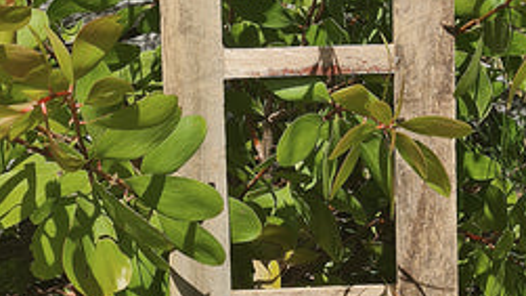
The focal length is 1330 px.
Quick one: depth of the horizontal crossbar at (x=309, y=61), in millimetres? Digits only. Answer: 1263
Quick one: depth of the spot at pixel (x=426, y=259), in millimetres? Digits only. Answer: 1296
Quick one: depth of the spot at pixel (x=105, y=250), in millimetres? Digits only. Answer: 1135
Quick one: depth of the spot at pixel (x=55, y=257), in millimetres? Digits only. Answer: 1153
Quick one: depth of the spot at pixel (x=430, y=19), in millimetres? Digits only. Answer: 1273
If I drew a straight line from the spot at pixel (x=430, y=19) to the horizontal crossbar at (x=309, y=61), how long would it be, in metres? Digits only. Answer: 0.123
